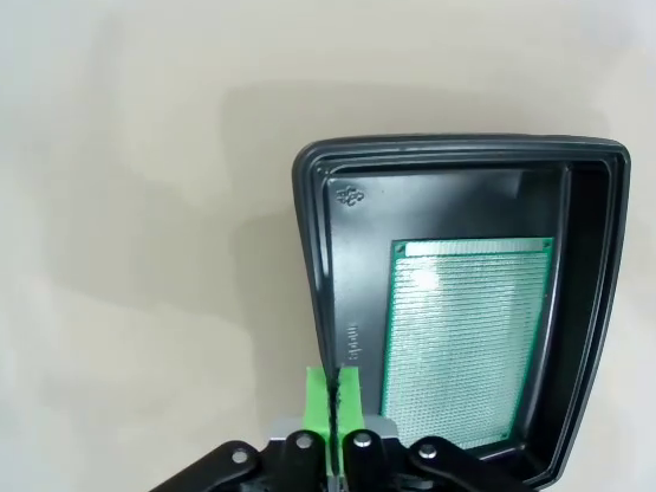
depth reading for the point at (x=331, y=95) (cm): 16.2
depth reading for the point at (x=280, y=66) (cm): 15.8
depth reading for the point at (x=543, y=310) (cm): 17.2
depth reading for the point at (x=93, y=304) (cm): 18.2
